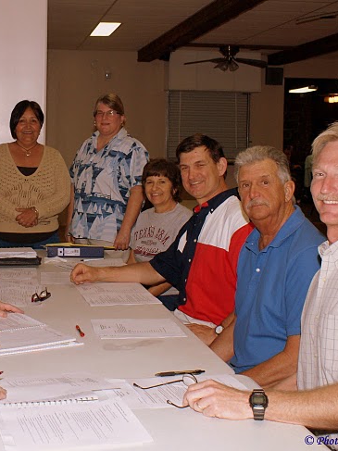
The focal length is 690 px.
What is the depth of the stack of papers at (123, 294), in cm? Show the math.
Opposite edges: (76, 285), (160, 303)
Actual size ≈ 38.6 cm
Size in the image = sqrt((160 - 76)^2 + (303 - 285)^2) = 86 px
Distance = focal length * actual size / size in the image = 690 * 38.6 / 86 = 309.7 cm
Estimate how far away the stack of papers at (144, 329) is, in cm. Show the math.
Opposite edges: (92, 329), (182, 329)
Actual size ≈ 32.2 cm
Size in the image = 182 - 92 = 90 px
Distance = focal length * actual size / size in the image = 690 * 32.2 / 90 = 246.9 cm
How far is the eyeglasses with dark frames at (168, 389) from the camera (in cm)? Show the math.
Opposite edges: (132, 385), (197, 379)
Actual size ≈ 17.9 cm
Size in the image = sqrt((197 - 132)^2 + (385 - 379)^2) = 65 px
Distance = focal length * actual size / size in the image = 690 * 17.9 / 65 = 190.0 cm
